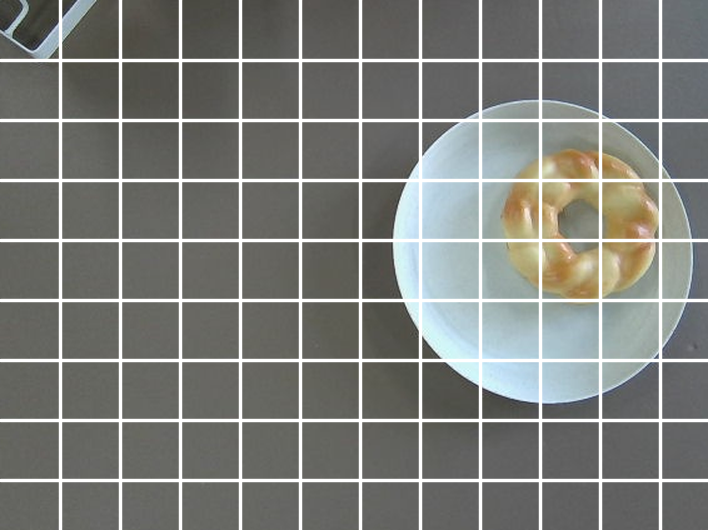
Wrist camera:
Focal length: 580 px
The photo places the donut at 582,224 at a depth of 15.4 inches.
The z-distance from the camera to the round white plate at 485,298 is 15.1 inches.
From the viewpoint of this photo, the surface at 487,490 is 14.8 inches away.
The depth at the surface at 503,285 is 15.2 inches.
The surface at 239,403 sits 14.7 inches from the camera.
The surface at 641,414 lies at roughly 15.2 inches from the camera.
